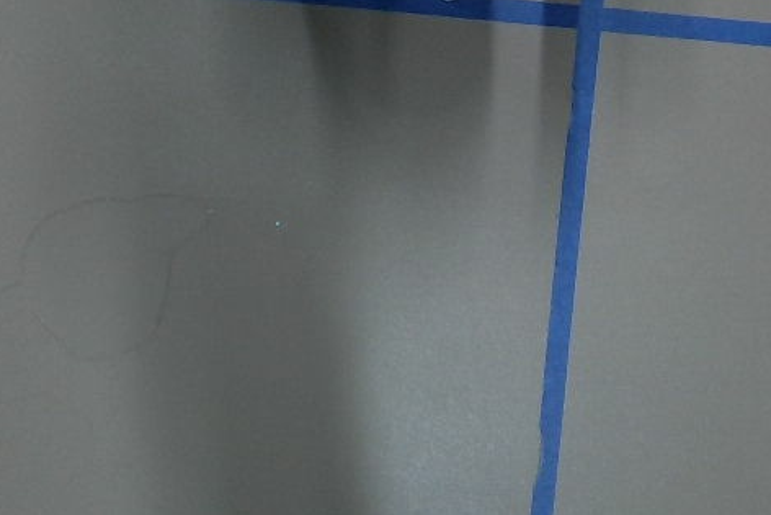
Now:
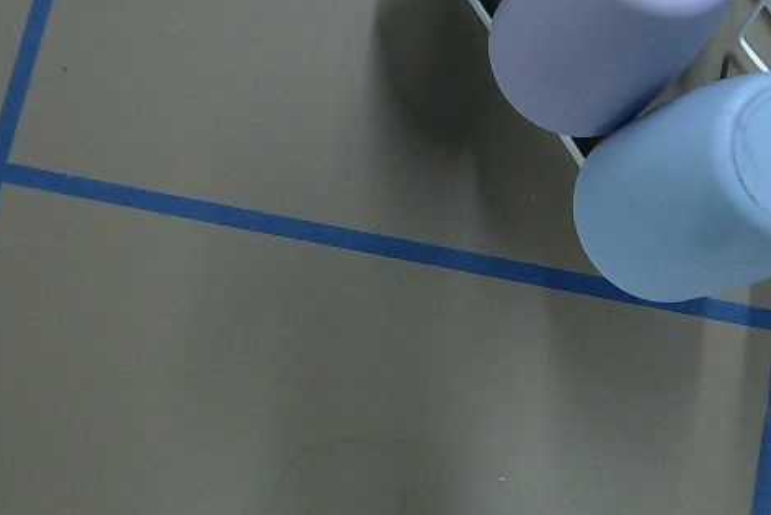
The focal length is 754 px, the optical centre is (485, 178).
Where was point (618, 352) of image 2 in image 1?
[396, 70]
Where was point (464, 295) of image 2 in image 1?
[208, 21]
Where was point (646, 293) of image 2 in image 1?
out of view
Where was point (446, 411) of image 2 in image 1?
[205, 156]
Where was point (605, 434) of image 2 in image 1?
[390, 162]
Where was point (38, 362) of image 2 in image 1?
out of view
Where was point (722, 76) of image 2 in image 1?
out of view
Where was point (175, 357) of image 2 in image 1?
out of view
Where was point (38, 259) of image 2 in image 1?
out of view
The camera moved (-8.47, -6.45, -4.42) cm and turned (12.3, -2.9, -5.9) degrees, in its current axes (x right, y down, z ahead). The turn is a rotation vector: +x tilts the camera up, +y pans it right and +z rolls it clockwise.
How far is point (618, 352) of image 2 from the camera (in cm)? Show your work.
In image 1: (396, 70)
Lens distortion: small
With the camera's turn undone = (396, 70) rotated by (-12.3, 2.9, 5.9) degrees = (438, 226)
Disparity in x = 438 − 618 = -180 px
Pixels from centre = 438 − 485 = -47 px
Depth = (focal length × move right − pixels from centre × move ahead) / disparity = (754 × (-8.47) − (-47) × (-4.42)) / (-180) = (-6386.38 − 207.74) / (-180) = -6594.12 / (-180) = 36.6 cm
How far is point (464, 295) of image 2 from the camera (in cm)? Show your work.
In image 1: (208, 21)
Lens distortion: small
With the camera's turn undone = (208, 21) rotated by (-12.3, 2.9, 5.9) degrees = (265, 162)
Disparity in x = 265 − 464 = -199 px
Pixels from centre = 265 − 485 = -220 px
Depth = (focal length × move right − pixels from centre × move ahead) / disparity = (754 × (-8.47) − (-220) × (-4.42)) / (-199) = (-6386.38 − 972.4) / (-199) = -7358.78 / (-199) = 37.0 cm
